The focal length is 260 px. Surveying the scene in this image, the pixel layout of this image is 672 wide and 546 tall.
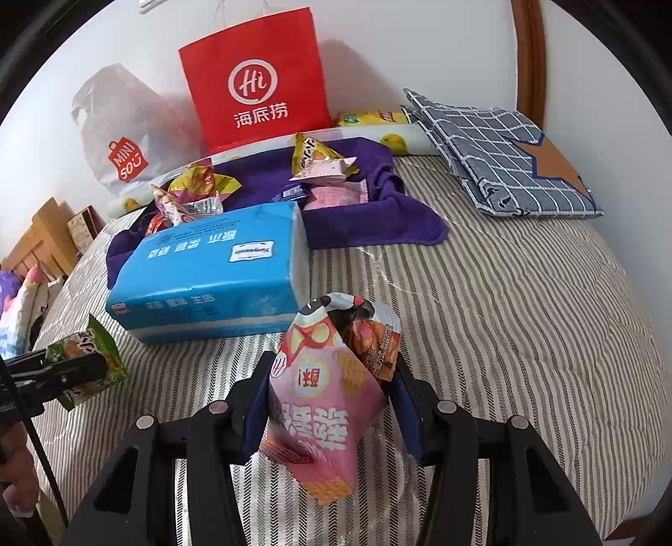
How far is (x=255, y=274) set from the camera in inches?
5.35

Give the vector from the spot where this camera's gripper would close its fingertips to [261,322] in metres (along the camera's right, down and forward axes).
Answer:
(-0.047, -0.017, 0.034)

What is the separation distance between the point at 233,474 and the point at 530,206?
0.358 meters

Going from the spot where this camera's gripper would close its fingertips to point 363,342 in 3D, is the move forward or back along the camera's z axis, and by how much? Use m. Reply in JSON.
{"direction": "back", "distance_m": 0.036}

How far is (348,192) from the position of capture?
24.3 cm

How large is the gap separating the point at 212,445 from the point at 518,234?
0.987 ft

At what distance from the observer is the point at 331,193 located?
0.238 metres

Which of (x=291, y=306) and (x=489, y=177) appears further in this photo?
(x=489, y=177)

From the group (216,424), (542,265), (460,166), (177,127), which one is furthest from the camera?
(177,127)

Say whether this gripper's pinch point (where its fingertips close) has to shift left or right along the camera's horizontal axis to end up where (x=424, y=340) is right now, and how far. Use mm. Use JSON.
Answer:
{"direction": "right", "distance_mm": 60}

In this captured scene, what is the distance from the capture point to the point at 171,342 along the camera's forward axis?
183 millimetres

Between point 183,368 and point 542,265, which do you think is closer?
point 183,368

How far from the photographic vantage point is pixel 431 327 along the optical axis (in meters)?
0.166

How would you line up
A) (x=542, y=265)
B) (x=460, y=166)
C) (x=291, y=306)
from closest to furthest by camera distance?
(x=291, y=306), (x=542, y=265), (x=460, y=166)

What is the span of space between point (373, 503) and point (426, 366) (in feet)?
0.287

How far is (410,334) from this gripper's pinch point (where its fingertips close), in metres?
0.063

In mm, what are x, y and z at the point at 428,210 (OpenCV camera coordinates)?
(89, -75, 218)

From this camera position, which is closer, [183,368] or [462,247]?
[183,368]

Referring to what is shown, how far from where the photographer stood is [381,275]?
202mm

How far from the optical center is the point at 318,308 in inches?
3.70

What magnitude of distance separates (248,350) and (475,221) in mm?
250

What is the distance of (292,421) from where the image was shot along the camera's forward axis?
79 mm

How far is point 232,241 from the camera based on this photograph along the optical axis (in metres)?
0.155

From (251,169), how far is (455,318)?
1.140 feet

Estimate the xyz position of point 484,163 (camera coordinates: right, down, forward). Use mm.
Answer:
(183, -155, 242)

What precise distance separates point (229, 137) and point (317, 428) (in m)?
0.477

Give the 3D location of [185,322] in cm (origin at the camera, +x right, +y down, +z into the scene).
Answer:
(-10.2, 2.1, 15.9)
